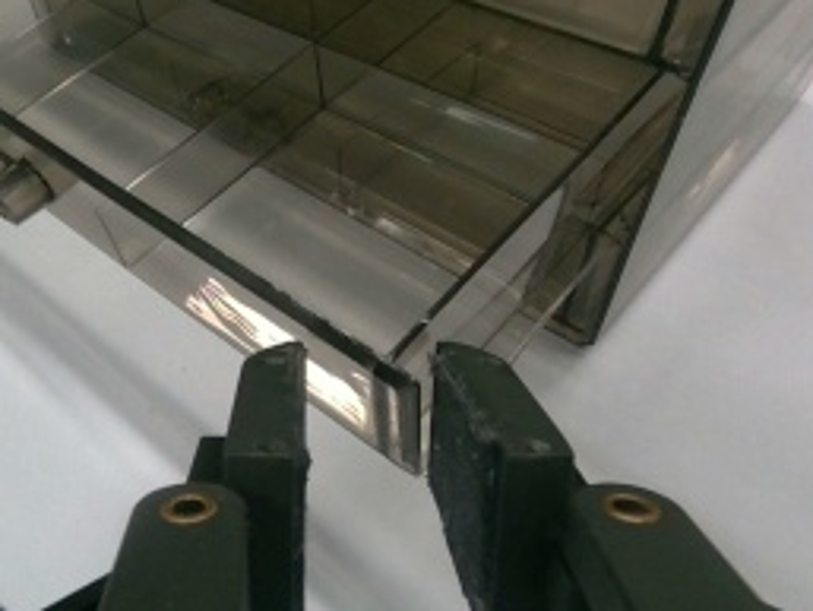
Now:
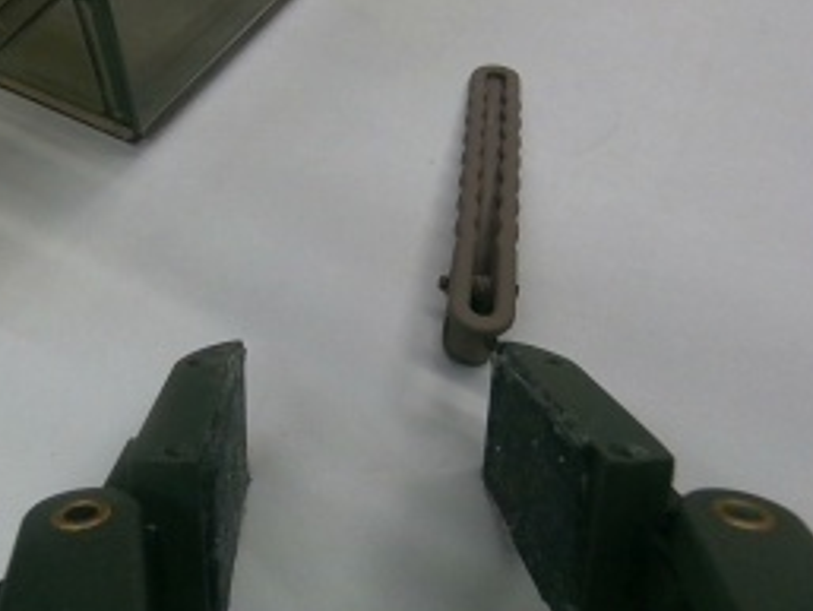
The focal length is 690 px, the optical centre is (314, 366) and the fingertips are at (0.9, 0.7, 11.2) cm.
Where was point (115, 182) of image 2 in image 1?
[565, 379]
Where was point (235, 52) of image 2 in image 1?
[656, 263]
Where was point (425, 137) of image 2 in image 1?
out of view
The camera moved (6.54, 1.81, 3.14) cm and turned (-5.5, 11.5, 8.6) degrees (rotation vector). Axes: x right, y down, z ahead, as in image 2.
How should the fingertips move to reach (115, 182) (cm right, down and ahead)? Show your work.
Same point in image 1: (565, 379)
Lens distortion: small
Without the rotation = (565, 379) rotated by (5.5, -11.5, -8.6) degrees = (413, 288)
Shift in x = 413 - 115 = 298 px
Pixels from centre = 413 - 314 = 99 px
Depth = (focal length * move right - pixels from centre * move ahead) / shift = (690 * 6.54 - 99 * 3.14) / 298 = (4512.6 - 310.86) / 298 = 4201.74 / 298 = 14.1 cm
Right of the camera = (x - centre x) * depth / focal length = (115 - 314) * 14.1 / 690 = -4.1 cm
Down from the camera = (y - centre y) * depth / focal length = (182 - 366) * 14.1 / 690 = -3.8 cm
Offset = (right, down, depth) - fingertips = (-4.1, -3.8, 14.1) - (0.9, 0.7, 11.2) = (-5.0, -4.5, 2.9) cm
Would closing now pinch that exact spot? no
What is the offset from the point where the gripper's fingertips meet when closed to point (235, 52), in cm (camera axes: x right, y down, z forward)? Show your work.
Same point in image 1: (656, 263)
Lens distortion: small
Without the rotation = (656, 263) rotated by (5.5, -11.5, -8.6) degrees = (480, 166)
Shift in x = 480 - 235 = 245 px
Pixels from centre = 480 - 314 = 166 px
Depth = (focal length * move right - pixels from centre * move ahead) / shift = (690 * 6.54 - 166 * 3.14) / 245 = (4512.6 - 521.24) / 245 = 3991.36 / 245 = 16.3 cm
Right of the camera = (x - centre x) * depth / focal length = (235 - 314) * 16.3 / 690 = -1.9 cm
Down from the camera = (y - centre y) * depth / focal length = (52 - 366) * 16.3 / 690 = -7.4 cm
Offset = (right, down, depth) - fingertips = (-1.9, -7.4, 16.3) - (0.9, 0.7, 11.2) = (-2.8, -8.1, 5.1) cm
Would closing now pinch that exact spot? no
